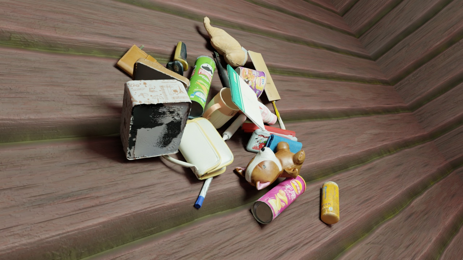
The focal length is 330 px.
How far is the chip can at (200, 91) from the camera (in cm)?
102.8
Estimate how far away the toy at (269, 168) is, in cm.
96.6
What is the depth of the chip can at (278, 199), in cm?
97.0
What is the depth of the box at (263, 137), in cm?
110.8
